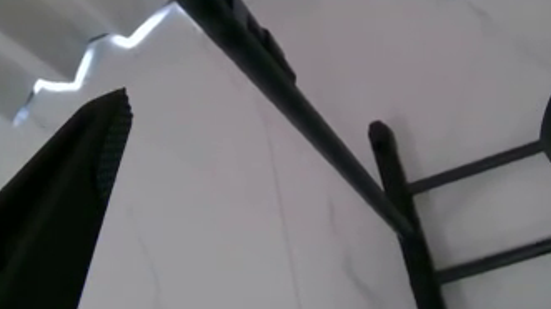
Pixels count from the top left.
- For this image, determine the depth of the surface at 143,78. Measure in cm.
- 125 cm
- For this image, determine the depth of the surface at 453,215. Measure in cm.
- 82 cm
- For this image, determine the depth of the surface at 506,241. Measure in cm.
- 77 cm
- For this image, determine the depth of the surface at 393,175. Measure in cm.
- 87 cm
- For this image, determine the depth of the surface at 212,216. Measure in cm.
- 102 cm
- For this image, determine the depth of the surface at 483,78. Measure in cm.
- 89 cm
